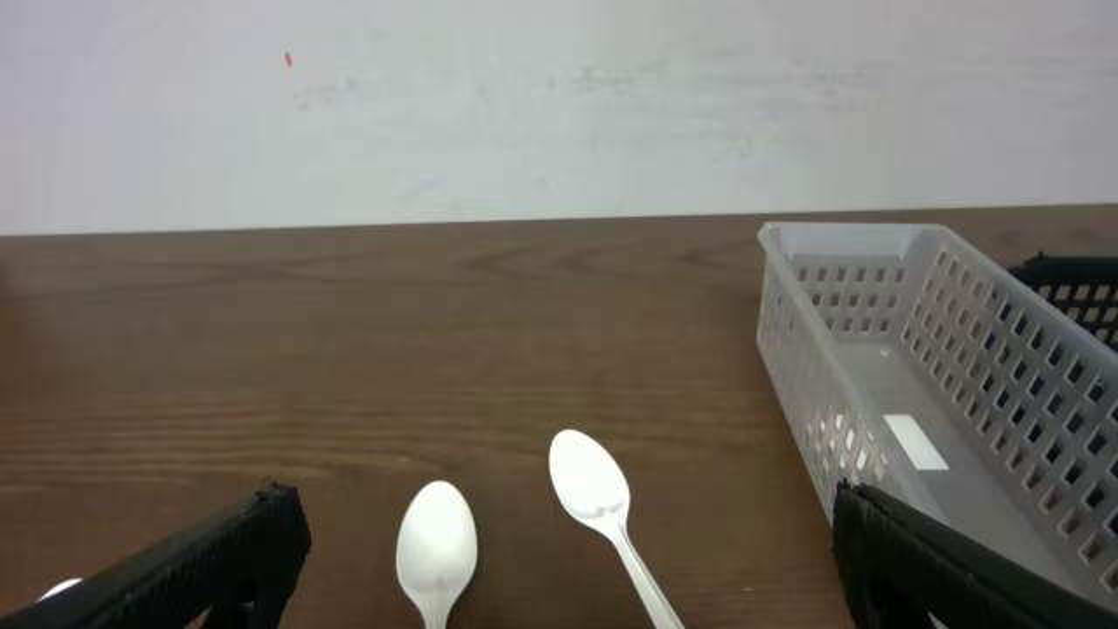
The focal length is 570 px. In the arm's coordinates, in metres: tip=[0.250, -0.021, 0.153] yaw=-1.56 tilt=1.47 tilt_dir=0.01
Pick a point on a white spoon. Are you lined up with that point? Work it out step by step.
White spoon: pixel (437, 544)
Going straight down, the gripper lands: below the image
Gap right in the image ~ -0.058 m
Gap up in the image ~ 0.110 m
Image right, in the arm's axes = (cos(yaw), sin(yaw)) = (cos(-1.56), sin(-1.56)) = (0.011, -1.000)
Image up, in the arm's axes = (-sin(yaw), cos(yaw)) = (1.000, 0.011)
Move = gap right * image right + gap up * image up = -0.058 * (0.011, -1.000) + 0.110 * (1.000, 0.011) = (0.109, 0.059) m
Target = tip + move = (0.250, -0.021) + (0.109, 0.059) = (0.359, 0.038) m
Length of the move = sqrt(0.109**2 + 0.059**2) = 0.124 m
Lined up (within 0.02 m)? 0.124 >= 0.02, so no
